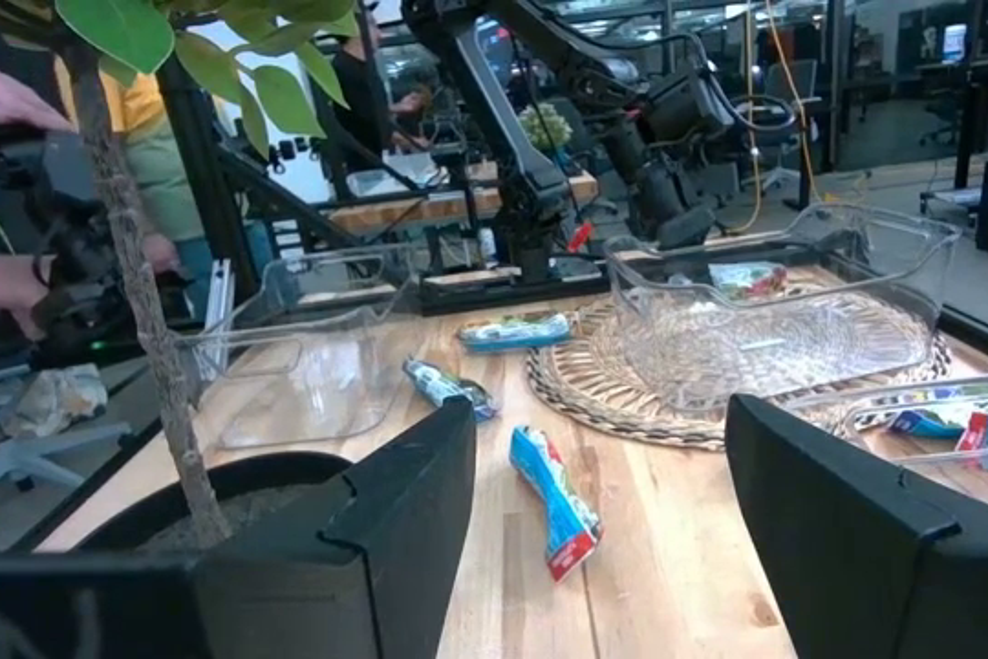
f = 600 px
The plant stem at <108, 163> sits 17 centimetres from the gripper's fingertips.
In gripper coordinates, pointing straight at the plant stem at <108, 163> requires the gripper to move up.
